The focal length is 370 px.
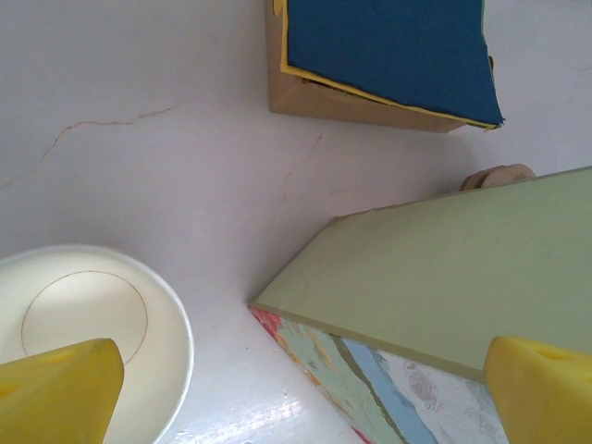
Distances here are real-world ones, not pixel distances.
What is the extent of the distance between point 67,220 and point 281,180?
15.4cm

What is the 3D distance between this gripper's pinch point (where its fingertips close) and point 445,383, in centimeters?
5.7

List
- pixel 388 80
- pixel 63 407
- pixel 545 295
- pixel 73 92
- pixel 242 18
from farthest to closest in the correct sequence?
pixel 242 18, pixel 388 80, pixel 73 92, pixel 545 295, pixel 63 407

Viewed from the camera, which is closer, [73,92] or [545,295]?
[545,295]

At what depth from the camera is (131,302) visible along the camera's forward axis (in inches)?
8.43

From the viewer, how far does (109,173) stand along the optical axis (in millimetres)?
244

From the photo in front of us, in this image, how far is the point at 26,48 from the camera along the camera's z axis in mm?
228

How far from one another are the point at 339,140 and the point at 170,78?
0.485ft

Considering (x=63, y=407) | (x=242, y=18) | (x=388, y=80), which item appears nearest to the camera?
(x=63, y=407)

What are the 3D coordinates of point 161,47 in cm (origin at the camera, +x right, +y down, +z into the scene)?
(-9.9, -12.8, 26.5)

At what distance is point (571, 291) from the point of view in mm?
111

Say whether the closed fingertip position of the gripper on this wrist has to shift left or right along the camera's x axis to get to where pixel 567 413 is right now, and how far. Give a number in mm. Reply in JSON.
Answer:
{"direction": "right", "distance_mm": 49}

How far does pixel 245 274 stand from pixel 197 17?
0.202 metres

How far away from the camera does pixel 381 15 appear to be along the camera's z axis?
11.00 inches

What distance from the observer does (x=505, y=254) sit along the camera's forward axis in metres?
0.143

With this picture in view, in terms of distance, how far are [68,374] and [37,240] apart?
0.615 ft

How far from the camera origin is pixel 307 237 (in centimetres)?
30.5

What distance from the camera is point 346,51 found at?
258 mm

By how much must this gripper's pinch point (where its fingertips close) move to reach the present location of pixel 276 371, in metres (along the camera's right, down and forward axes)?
(-0.018, 0.083, 0.191)

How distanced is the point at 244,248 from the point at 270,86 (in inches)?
5.25

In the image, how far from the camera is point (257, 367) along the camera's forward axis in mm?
278

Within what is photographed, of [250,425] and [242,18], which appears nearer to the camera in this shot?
[250,425]

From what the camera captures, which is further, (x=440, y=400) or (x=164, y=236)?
(x=164, y=236)

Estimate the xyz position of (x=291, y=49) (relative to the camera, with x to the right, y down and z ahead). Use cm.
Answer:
(-0.3, -11.2, 23.6)

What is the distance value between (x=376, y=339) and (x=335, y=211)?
0.180 meters

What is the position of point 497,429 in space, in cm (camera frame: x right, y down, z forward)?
(6.4, 6.6, 11.4)

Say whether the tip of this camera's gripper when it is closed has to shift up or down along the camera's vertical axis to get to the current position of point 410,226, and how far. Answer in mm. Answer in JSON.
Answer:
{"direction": "up", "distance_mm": 32}
